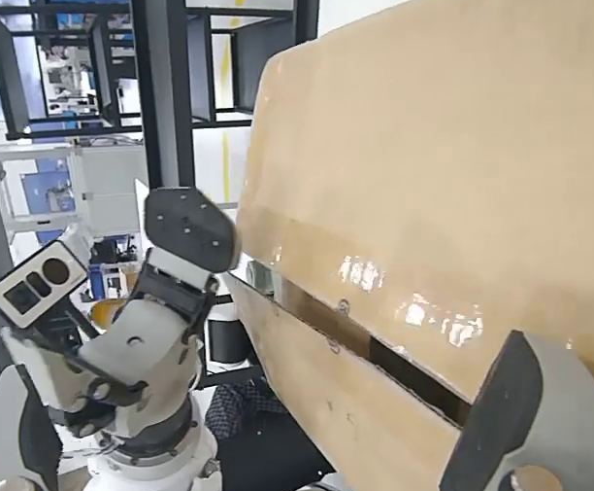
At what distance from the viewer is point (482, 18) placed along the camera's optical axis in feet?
0.428

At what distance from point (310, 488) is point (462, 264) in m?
0.984

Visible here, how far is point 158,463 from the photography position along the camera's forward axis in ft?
0.995

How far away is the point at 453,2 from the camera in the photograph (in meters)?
0.141

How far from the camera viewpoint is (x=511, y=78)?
12.1cm

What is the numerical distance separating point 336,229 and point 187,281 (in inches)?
4.38

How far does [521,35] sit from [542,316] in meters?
0.067

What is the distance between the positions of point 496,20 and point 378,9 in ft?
1.301

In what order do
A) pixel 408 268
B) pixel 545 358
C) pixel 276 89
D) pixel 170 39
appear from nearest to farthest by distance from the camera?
1. pixel 545 358
2. pixel 408 268
3. pixel 276 89
4. pixel 170 39

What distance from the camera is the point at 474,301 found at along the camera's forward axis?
0.422ft

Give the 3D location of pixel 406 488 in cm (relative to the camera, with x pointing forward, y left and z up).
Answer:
(16.3, -4.1, -9.1)

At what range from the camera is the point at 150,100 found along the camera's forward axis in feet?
3.001

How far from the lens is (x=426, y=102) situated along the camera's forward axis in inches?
5.94

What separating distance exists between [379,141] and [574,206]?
0.265ft

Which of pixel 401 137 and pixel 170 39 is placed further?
pixel 170 39

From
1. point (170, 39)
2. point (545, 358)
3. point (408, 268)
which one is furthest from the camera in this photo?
point (170, 39)

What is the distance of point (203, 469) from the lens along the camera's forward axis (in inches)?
13.77

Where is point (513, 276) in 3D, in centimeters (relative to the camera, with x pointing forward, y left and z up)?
(11.7, -5.4, -0.9)

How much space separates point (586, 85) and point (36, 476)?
0.134 m

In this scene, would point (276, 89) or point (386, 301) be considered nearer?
point (386, 301)

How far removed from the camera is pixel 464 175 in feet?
0.445

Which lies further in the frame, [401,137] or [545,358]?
[401,137]

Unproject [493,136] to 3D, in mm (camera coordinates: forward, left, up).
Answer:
(126, -51, 27)
